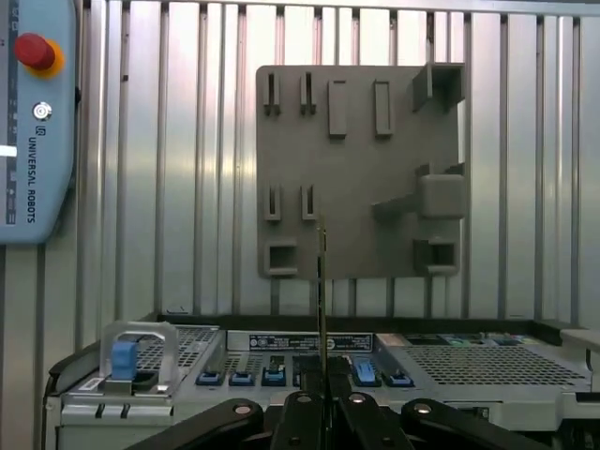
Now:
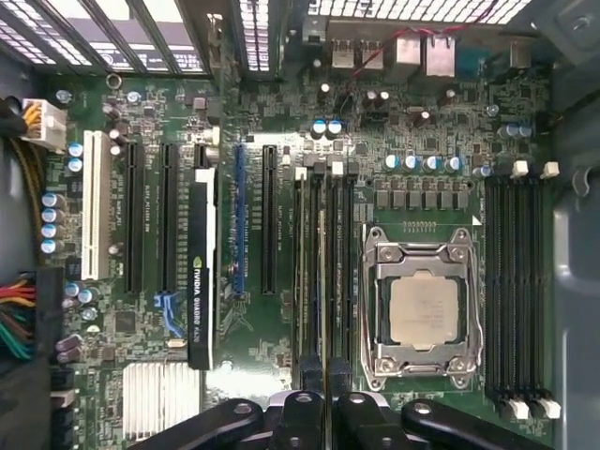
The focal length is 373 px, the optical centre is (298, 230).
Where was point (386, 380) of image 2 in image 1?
out of view
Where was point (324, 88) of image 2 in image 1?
hidden
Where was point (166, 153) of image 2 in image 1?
hidden
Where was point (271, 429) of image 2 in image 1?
on the gripper
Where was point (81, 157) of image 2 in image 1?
hidden
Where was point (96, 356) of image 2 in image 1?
out of view
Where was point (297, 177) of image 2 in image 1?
hidden
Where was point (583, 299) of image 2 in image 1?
out of view
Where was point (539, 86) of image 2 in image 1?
hidden
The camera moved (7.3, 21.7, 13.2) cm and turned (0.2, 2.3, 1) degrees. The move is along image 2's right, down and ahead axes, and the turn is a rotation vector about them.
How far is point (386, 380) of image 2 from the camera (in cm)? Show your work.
In image 1: out of view, so can't triangulate
Depth by eye ≈ 23.3 cm
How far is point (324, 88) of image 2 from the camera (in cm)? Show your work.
In image 1: hidden, so can't triangulate
Depth by eye ≈ 22.2 cm
